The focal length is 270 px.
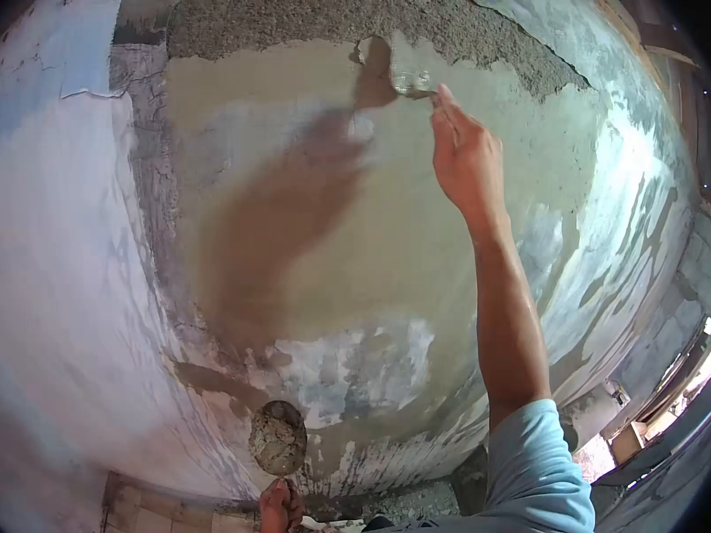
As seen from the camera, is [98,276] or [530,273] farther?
[530,273]

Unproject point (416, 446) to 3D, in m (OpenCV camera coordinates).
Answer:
(0.286, 0.797, 1.008)

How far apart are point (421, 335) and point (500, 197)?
1.378 ft

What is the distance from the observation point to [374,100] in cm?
33.2

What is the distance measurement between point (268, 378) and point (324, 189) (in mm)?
463

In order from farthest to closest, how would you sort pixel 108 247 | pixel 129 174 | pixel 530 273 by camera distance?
pixel 530 273 > pixel 108 247 > pixel 129 174

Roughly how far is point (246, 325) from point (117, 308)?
0.303 m

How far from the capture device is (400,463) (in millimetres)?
1096

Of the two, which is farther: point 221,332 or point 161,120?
point 221,332

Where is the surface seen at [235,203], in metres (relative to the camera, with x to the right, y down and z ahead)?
(-0.176, -0.095, 0.369)

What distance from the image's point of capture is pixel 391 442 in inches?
36.32

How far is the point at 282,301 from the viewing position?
485 millimetres

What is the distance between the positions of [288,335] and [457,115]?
0.483m

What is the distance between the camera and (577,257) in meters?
0.597

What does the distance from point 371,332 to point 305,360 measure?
161mm

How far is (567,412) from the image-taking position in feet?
4.444

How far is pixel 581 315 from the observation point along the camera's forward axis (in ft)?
2.555

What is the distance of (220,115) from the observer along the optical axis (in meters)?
0.296

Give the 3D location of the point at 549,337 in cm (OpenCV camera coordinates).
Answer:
(70.1, 24.4, 77.0)

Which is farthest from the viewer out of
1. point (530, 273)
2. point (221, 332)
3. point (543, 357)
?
point (530, 273)

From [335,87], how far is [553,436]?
50.2 cm

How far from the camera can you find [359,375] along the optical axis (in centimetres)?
64.4
